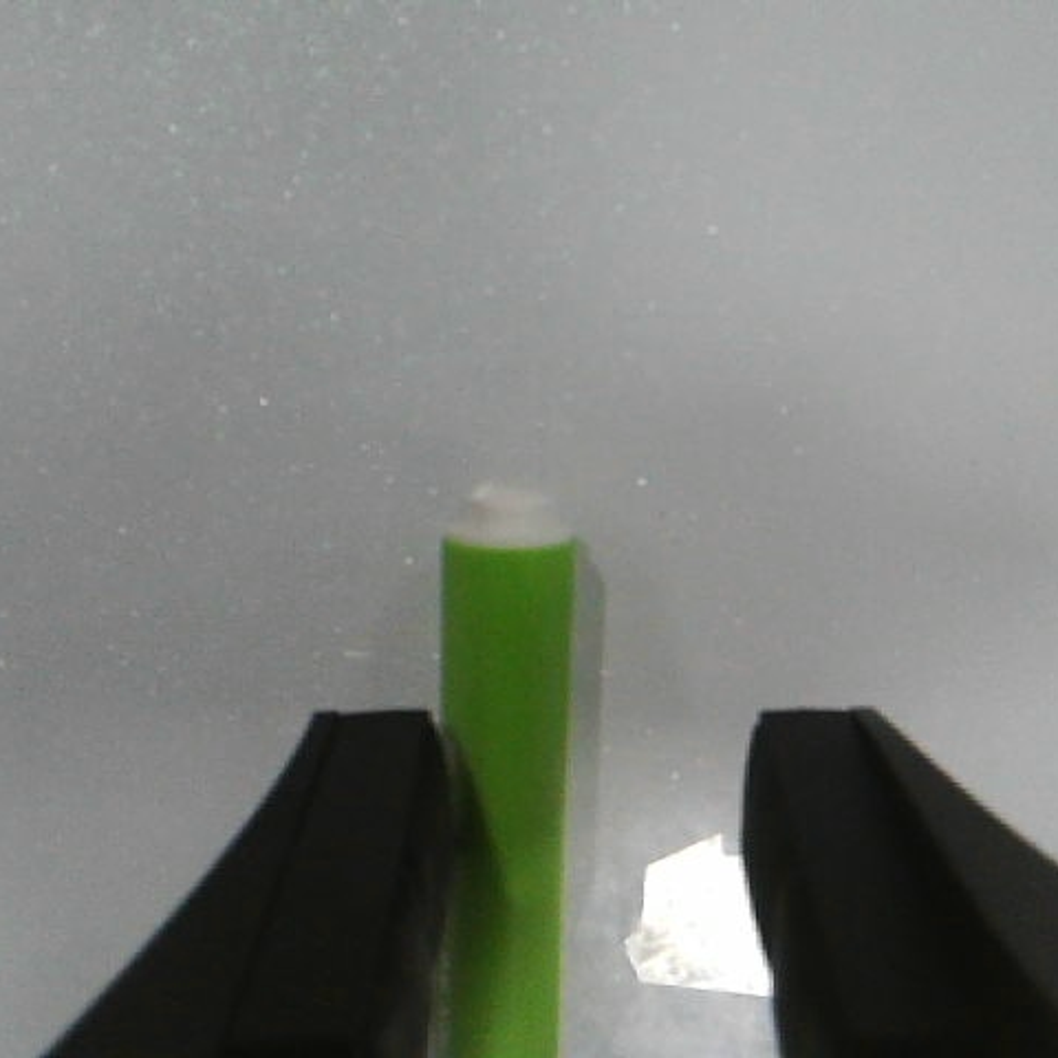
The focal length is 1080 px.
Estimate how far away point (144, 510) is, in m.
0.136
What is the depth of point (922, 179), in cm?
13.4
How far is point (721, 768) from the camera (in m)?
0.140
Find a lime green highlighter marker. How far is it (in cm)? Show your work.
Location: (505, 556)
Opposite edges: (460, 771), (564, 773)
Size in pixels = sqrt((564 - 460)^2 + (773 - 771)^2) = 104 px
True size ≈ 1.2 cm
Depth = focal length * true size / size in pixels = 1080 * 1.2 / 104 = 12.5 cm
